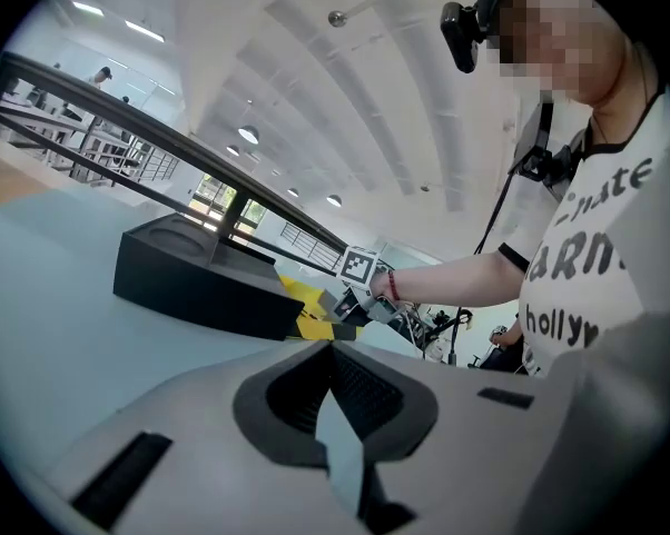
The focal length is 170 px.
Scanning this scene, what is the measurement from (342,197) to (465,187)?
4.52 m

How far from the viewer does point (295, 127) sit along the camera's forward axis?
12.369 ft

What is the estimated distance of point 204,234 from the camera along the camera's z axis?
0.27m

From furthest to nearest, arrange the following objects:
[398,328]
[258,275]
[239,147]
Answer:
1. [239,147]
2. [398,328]
3. [258,275]

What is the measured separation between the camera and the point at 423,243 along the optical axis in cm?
442.1

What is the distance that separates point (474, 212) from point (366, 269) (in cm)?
483.7

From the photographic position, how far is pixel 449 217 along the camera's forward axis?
408.1 centimetres

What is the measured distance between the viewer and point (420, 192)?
4.30 metres

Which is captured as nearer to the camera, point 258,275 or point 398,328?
point 258,275

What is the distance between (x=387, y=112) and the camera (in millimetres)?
2363

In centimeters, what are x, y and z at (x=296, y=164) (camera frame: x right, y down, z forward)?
(-142.6, -389.6, 562.6)

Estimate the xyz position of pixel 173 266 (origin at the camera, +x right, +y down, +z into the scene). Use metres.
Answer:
(-0.182, 0.000, 0.145)

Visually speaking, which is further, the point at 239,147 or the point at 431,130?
the point at 239,147

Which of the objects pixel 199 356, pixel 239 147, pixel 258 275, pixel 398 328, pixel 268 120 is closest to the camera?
pixel 199 356

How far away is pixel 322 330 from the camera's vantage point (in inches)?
13.04

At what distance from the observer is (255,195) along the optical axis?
63.3cm

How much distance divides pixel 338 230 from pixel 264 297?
625.5cm

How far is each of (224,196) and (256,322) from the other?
330.95 inches

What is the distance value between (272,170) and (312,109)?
10.585 feet

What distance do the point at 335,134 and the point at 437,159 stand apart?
2648 millimetres

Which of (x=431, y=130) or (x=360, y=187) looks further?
(x=360, y=187)

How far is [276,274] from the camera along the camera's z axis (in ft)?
1.19

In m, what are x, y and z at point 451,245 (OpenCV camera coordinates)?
(3.070, -0.569, 3.953)
